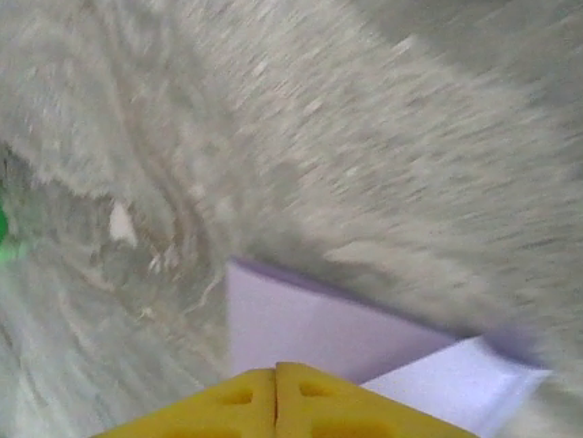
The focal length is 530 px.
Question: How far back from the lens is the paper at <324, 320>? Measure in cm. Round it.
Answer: 15 centimetres.

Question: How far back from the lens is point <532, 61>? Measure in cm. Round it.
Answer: 10 centimetres.

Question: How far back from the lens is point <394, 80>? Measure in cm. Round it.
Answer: 12 centimetres.

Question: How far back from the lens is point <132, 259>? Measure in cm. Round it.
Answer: 22 centimetres.

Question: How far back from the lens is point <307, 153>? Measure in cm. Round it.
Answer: 14 centimetres.

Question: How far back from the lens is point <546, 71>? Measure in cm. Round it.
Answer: 10 centimetres.

